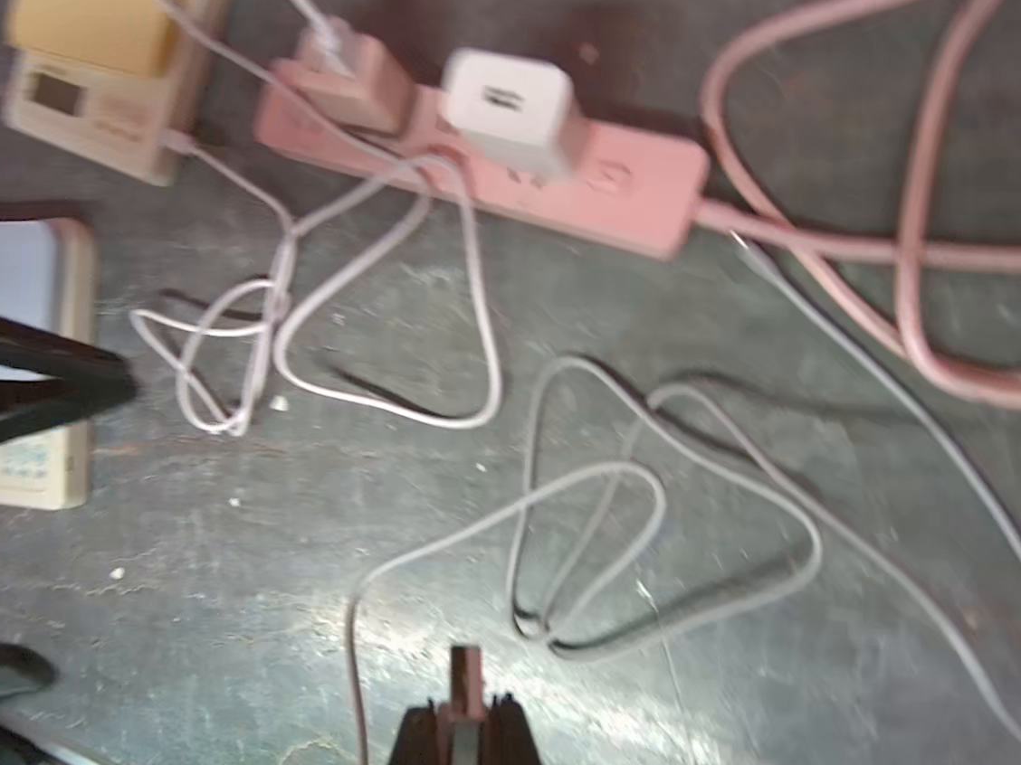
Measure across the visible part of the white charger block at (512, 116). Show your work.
True size ≈ 5.0 cm
Edges: (444, 102), (571, 128)
Apparent size = √((571 − 444)² + (128 − 102)²) = 130 px
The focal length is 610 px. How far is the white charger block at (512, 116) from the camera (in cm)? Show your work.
Distance from the camera = focal length × true size ÷ apparent size = 610 × 5.0 ÷ 130 = 23.5 cm
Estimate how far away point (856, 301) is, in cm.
25.9
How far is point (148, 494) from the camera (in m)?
0.39
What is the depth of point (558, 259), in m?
0.31
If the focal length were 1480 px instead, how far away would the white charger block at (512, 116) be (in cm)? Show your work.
Distance from the camera = focal length × true size ÷ apparent size = 1480 × 5.0 ÷ 130 = 56.9 cm
